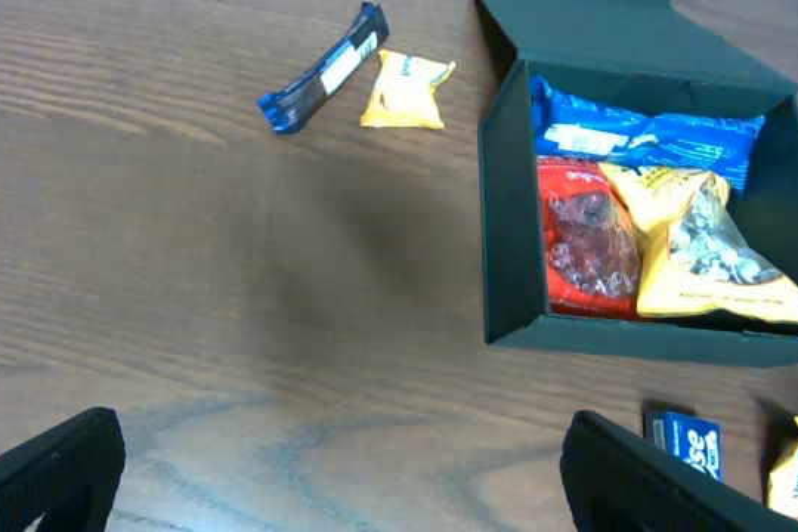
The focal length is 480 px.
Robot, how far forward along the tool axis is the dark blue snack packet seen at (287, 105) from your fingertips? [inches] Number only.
11.8
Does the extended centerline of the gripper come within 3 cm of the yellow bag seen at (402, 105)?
nope
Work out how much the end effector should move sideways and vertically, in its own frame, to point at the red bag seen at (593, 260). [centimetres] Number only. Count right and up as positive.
16.7, -6.2
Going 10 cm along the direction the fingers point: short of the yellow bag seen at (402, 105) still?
yep
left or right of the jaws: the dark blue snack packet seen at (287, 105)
left
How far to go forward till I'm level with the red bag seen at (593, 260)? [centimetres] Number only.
21.3
